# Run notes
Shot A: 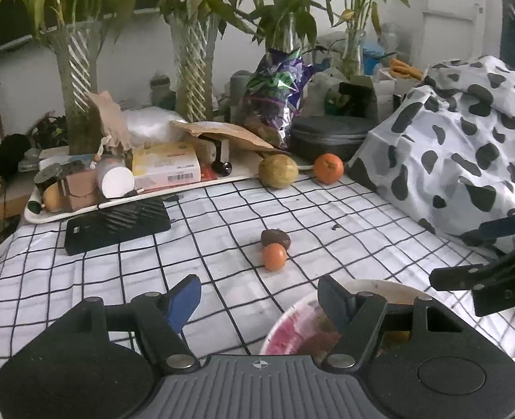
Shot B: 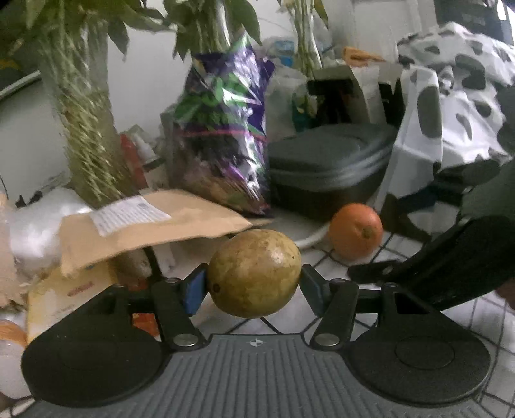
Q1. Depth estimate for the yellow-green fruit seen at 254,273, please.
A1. Approximately 12.0 cm

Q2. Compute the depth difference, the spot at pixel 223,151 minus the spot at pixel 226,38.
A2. Approximately -5.1 cm

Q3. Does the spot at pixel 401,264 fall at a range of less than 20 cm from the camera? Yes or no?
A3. Yes

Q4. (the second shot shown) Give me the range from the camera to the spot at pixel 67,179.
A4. Approximately 52.6 cm

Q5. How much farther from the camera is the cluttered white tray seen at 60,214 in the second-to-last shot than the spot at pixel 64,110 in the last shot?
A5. 13.2 cm

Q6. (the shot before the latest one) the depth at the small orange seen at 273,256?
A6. Approximately 27.7 cm

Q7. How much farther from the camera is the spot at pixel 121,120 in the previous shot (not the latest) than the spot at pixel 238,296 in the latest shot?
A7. 29.8 cm

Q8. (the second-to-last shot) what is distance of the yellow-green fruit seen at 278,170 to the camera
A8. Approximately 40.8 cm

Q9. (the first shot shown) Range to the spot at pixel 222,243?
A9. Approximately 31.6 cm

